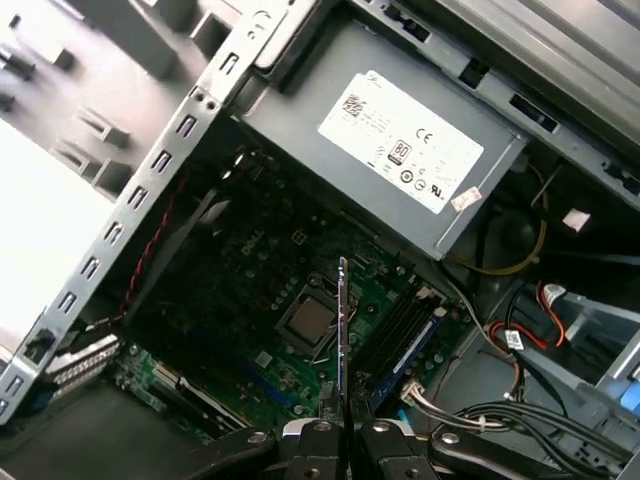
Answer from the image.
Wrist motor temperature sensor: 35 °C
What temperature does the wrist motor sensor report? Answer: The wrist motor sensor reports 35 °C.
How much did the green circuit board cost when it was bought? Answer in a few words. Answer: Can't tell from the photo
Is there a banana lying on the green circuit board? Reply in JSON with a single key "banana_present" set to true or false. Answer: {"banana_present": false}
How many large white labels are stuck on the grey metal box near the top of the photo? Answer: One large label
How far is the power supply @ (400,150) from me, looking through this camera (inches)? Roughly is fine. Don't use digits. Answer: Eight inches
